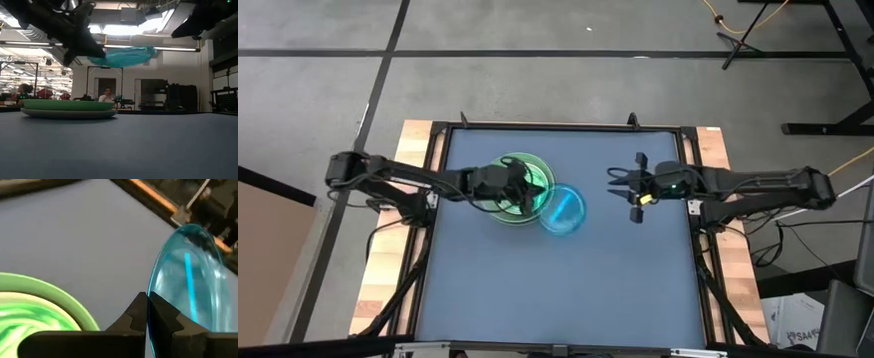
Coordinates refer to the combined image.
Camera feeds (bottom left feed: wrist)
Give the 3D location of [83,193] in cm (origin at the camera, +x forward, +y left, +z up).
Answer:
(46.3, 10.1, 21.2)

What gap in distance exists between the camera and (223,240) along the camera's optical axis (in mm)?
814

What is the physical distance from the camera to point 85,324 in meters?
0.214

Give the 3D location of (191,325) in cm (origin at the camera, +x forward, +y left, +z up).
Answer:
(6.0, -2.8, -2.2)

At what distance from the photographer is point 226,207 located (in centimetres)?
44.1

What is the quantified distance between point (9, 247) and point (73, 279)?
0.385 ft

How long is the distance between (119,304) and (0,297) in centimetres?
17.3

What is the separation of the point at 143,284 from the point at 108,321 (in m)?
0.115

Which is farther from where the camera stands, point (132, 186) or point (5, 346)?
point (132, 186)

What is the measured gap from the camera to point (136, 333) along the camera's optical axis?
0.035 m

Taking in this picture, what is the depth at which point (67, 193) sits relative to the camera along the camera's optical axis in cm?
43.5

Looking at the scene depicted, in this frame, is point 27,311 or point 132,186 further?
point 132,186

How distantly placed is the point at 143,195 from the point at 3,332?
58.1 cm

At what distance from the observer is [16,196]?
35.5 centimetres

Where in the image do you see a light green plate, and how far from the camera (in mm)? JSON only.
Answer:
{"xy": [29, 291], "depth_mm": 216}

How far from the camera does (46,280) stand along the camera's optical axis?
270mm

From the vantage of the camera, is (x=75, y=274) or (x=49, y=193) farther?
(x=49, y=193)

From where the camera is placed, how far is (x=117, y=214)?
0.465 meters
